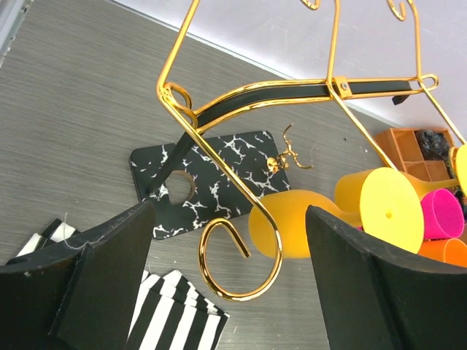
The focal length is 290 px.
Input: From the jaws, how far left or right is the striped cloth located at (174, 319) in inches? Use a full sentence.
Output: Compared with the fingertips, the striped cloth located at (174, 319) sits off to the side by 3.1 inches left.
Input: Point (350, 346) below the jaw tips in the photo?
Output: Yes.
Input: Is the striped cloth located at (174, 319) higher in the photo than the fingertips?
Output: No.
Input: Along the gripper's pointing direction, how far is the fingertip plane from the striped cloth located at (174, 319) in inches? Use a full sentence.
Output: Along the tool axis, the striped cloth located at (174, 319) sits beyond the tool tip by 0.5 inches.
